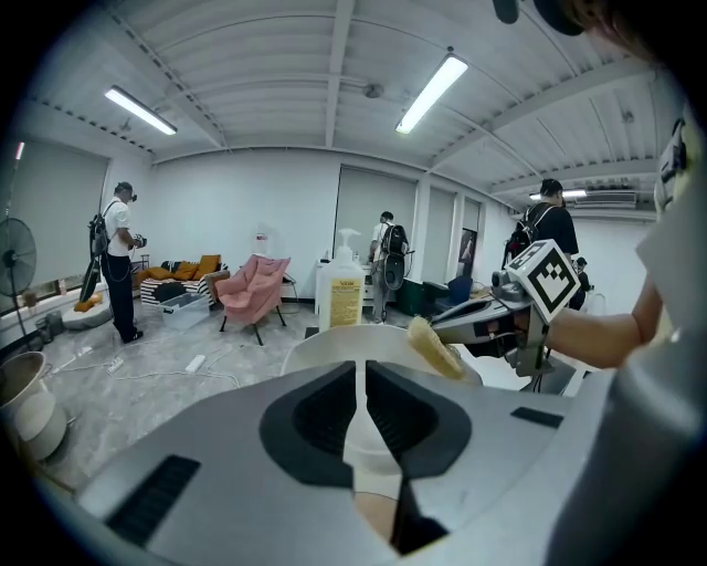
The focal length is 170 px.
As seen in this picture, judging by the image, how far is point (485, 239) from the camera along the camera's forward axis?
11.246 ft

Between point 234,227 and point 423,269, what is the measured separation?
3771 millimetres

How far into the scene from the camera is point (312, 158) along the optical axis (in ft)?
8.366

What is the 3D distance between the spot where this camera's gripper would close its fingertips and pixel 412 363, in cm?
27.1

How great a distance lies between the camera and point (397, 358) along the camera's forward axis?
348mm

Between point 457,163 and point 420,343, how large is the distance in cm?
376.2

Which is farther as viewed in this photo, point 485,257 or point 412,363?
point 485,257

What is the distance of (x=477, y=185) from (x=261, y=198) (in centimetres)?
451.8

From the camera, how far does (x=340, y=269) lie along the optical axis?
0.362 meters

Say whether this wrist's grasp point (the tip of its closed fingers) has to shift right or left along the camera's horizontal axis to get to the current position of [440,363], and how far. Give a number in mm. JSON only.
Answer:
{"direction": "right", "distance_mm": 96}

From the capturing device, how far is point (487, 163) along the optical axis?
219.4cm

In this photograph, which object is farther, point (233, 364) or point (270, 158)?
point (270, 158)

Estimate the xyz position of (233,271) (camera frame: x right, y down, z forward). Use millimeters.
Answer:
(-2232, -165, 2608)

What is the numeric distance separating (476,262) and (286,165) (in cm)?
462.9

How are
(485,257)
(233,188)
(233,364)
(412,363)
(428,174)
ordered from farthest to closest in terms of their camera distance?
(485,257)
(428,174)
(233,188)
(233,364)
(412,363)

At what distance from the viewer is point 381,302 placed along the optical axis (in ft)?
8.038

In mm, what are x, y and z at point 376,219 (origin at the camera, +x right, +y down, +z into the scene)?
(366, -1188, 3113)

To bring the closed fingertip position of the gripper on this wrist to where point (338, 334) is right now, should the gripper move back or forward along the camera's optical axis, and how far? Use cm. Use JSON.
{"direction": "forward", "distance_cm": 24.2}

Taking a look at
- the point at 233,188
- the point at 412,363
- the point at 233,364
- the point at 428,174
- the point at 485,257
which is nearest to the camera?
the point at 412,363

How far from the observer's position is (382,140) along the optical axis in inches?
93.98

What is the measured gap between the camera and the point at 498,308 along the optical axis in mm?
161

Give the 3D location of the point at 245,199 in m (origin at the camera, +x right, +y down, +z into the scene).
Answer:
(-1.964, -1.430, 2.450)

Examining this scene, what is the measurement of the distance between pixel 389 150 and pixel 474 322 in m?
3.498

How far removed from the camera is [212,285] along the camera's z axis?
2142 millimetres

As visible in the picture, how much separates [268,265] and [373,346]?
2075mm

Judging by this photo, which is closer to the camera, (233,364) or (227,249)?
(233,364)

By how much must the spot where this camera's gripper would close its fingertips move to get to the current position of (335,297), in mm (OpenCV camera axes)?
(-56, -15, 252)
